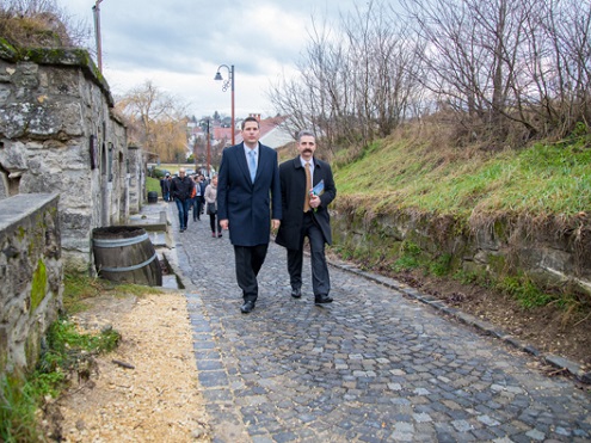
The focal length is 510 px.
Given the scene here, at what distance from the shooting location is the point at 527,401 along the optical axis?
3.25m

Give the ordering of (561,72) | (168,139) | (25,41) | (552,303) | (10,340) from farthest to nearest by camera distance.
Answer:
1. (168,139)
2. (561,72)
3. (25,41)
4. (552,303)
5. (10,340)

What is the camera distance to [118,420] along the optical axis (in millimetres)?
2716

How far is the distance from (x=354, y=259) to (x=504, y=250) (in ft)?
11.0

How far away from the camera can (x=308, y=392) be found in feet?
10.9

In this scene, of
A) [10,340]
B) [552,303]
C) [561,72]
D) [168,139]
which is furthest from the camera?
[168,139]

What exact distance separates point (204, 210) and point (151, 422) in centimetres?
2058

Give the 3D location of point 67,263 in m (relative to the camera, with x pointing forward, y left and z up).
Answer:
(5.34, 2.40, -0.44)

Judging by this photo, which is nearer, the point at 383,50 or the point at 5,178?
the point at 5,178

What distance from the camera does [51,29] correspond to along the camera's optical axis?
6258 mm

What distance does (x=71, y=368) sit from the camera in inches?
120

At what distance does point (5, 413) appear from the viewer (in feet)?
7.27

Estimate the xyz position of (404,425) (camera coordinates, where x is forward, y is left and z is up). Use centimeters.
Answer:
(292, -61, -115)

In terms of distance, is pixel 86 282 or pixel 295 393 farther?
pixel 86 282

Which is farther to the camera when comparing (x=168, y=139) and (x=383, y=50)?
(x=168, y=139)

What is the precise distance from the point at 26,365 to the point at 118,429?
650 mm

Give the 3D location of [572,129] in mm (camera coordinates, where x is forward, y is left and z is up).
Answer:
(6886, -3627, 1205)

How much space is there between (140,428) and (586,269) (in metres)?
3.59

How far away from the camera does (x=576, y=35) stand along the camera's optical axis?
20.5 ft

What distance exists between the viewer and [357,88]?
13.7m

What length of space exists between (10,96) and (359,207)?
5399 millimetres

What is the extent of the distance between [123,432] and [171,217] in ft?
52.0

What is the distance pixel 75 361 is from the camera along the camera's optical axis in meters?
3.15
